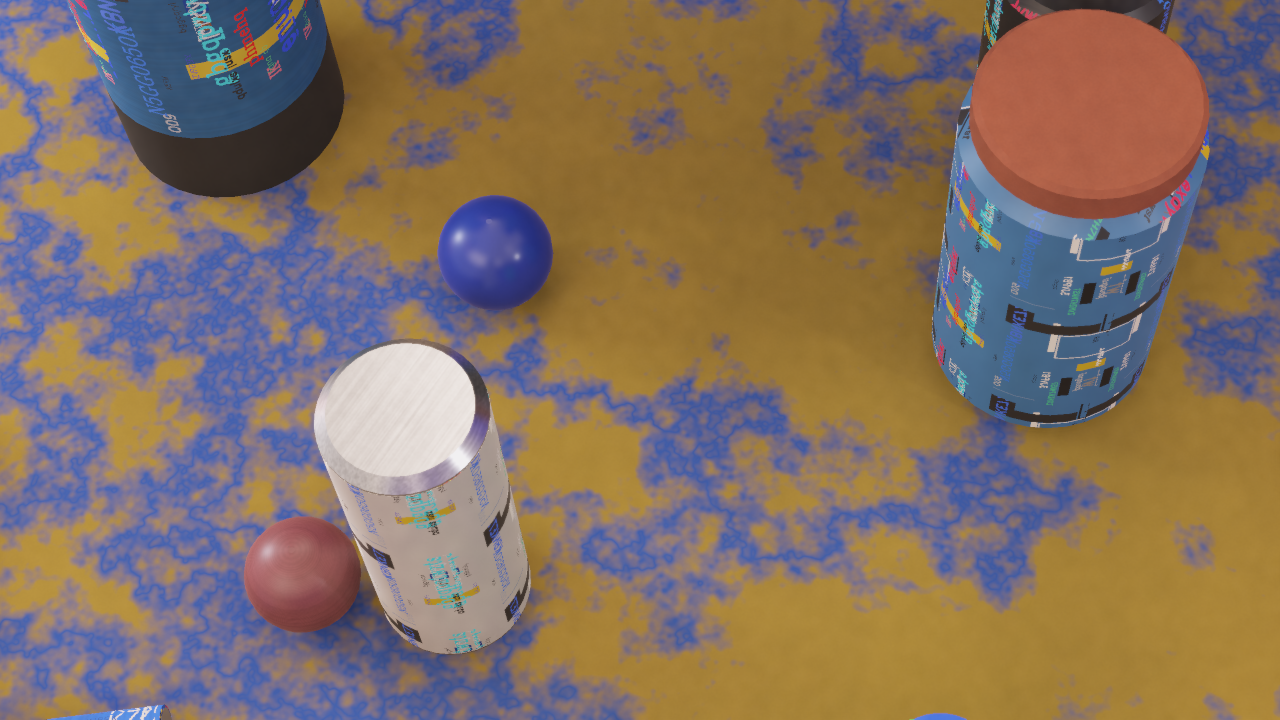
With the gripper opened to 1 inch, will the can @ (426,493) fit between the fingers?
No.
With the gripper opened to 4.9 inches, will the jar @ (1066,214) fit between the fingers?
Yes.
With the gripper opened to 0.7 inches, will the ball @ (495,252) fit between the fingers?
No.
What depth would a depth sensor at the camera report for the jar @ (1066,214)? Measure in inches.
25.8
